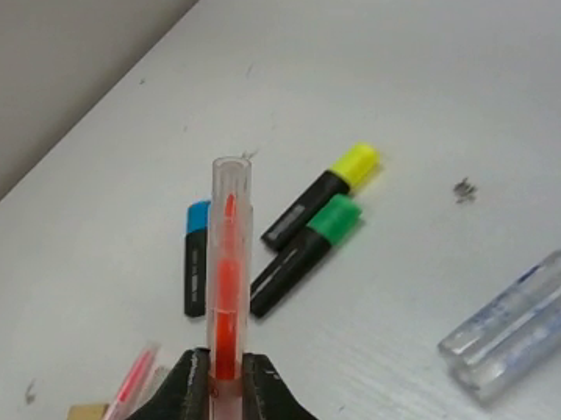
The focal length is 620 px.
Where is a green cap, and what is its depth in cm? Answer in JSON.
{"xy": [335, 220], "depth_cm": 42.7}
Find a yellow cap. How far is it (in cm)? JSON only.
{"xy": [360, 161], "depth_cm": 45.2}
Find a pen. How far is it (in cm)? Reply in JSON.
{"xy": [227, 255], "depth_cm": 13.4}
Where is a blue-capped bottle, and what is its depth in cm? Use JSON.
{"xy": [553, 298], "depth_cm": 31.1}
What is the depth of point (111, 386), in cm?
45.2
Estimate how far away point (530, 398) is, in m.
0.312
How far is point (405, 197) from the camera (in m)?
0.430
